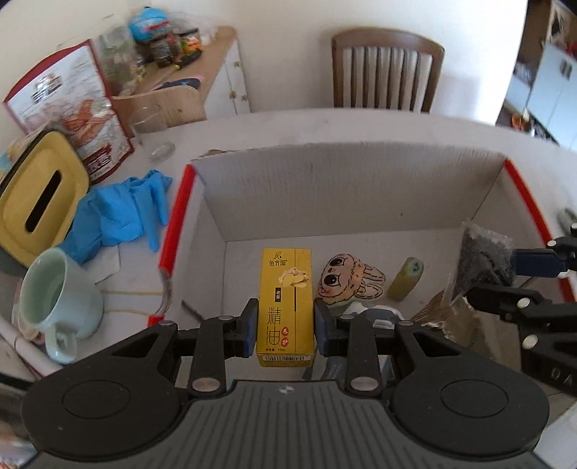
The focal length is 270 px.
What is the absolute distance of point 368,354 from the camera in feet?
0.239

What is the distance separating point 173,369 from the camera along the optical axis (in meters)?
0.077

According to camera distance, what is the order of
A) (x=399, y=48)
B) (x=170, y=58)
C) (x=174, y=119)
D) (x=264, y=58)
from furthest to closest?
(x=264, y=58)
(x=399, y=48)
(x=170, y=58)
(x=174, y=119)

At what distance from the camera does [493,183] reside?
0.200 m

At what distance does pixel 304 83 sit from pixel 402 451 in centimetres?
113.8

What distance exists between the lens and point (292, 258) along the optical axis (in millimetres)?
162

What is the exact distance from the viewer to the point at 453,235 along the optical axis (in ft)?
0.846

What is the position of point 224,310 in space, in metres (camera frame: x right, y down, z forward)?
(-0.056, 0.064, 0.238)

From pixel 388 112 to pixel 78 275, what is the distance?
49.9 cm

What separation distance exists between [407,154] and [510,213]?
114mm

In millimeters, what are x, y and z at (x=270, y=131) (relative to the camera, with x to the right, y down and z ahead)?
(-24, -166, 388)

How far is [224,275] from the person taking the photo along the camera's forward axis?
0.846 ft

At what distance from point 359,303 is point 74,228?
1.116 feet

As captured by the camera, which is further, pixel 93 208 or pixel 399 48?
pixel 399 48

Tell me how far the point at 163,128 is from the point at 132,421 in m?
0.398

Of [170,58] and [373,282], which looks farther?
[170,58]

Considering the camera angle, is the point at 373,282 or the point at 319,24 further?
the point at 319,24

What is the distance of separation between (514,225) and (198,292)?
0.269 meters

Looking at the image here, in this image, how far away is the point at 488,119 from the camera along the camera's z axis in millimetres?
1036

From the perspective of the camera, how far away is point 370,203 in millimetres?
237

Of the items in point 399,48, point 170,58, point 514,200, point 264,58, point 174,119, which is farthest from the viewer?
point 264,58

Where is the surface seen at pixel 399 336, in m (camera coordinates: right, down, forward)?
(0.041, 0.035, 0.087)

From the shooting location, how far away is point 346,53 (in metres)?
0.784
